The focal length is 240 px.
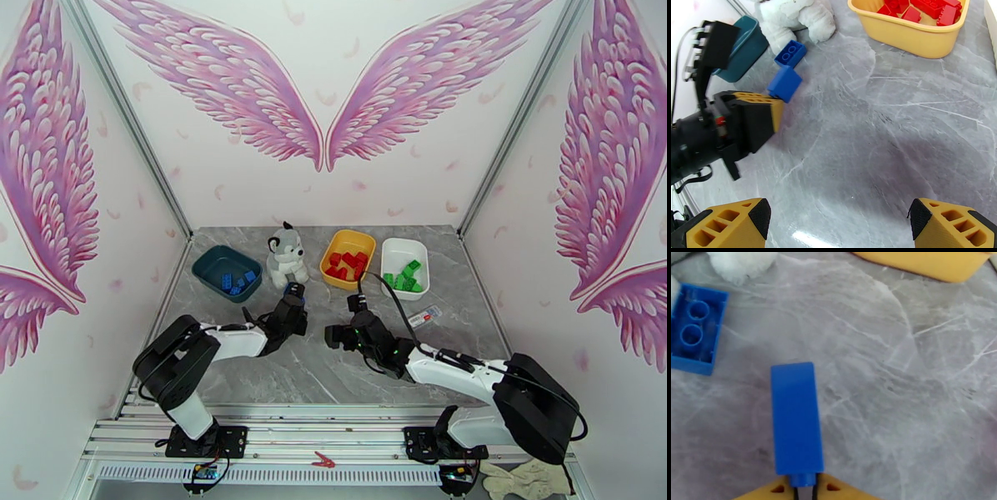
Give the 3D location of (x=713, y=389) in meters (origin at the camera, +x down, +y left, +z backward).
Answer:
(0.008, 0.069, -0.122)

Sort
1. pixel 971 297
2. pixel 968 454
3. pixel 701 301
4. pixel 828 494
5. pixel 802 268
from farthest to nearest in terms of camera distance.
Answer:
pixel 971 297, pixel 802 268, pixel 968 454, pixel 701 301, pixel 828 494

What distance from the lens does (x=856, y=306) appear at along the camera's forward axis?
156 mm

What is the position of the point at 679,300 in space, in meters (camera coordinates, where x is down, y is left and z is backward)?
(-0.046, 0.094, -0.114)

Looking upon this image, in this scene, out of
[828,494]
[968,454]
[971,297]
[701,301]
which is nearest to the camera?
[828,494]

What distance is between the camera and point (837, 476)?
118mm

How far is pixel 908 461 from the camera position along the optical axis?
127 millimetres

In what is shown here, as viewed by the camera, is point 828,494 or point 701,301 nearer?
point 828,494

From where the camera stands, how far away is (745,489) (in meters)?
0.108

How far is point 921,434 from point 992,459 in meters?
0.075

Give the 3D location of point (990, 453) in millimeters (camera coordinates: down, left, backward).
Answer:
(59, -121, -137)

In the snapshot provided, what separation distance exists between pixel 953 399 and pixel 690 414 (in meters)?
0.168

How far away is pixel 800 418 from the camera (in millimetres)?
75

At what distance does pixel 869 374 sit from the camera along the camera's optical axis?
14.1cm

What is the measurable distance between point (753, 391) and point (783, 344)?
0.034m

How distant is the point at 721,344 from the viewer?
0.432 feet

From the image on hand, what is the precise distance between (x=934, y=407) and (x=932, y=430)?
0.048ft

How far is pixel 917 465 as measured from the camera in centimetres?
12.7

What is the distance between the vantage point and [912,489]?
0.399ft

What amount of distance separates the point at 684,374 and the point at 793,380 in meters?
0.087

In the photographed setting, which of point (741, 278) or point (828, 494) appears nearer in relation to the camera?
point (828, 494)

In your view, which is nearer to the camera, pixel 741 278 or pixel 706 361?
pixel 706 361

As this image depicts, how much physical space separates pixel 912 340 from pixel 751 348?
106 mm
